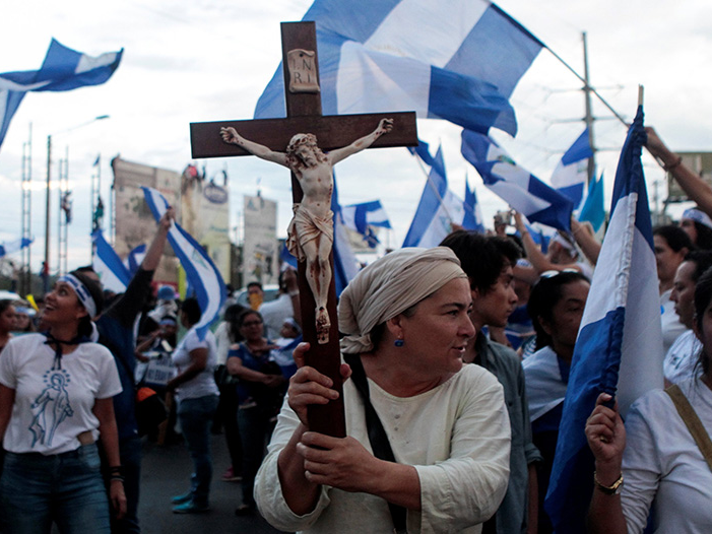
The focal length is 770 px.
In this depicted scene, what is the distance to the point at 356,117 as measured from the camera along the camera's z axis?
2.29 metres

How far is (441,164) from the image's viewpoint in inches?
309

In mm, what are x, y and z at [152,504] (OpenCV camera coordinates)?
(-1972, 2305, 7599)

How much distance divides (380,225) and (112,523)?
9.29m

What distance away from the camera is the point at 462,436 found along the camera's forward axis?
211cm

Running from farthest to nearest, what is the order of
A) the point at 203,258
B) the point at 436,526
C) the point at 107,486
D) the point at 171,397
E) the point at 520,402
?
the point at 171,397 → the point at 203,258 → the point at 107,486 → the point at 520,402 → the point at 436,526

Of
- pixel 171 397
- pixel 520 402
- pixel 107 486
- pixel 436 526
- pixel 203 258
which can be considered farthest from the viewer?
pixel 171 397

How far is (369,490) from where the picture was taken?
1.91 meters

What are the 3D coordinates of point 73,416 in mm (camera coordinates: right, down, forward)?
(-1431, 760, 3978)

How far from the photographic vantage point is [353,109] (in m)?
4.32

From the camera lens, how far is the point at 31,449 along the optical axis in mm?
3813

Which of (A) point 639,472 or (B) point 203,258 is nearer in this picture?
(A) point 639,472

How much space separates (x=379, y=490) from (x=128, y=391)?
10.4 ft

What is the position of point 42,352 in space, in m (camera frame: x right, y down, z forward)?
(-1.62, 0.44, 4.05)

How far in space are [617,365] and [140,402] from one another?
11.7 feet

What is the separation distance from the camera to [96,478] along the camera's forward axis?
3964 mm

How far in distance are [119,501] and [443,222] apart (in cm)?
440

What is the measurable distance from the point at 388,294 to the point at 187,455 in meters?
8.65

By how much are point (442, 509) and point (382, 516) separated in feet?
0.62

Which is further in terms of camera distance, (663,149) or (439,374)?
(663,149)

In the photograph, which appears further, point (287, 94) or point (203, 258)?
point (203, 258)

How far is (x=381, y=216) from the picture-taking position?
43.5ft

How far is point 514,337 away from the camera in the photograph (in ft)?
18.5
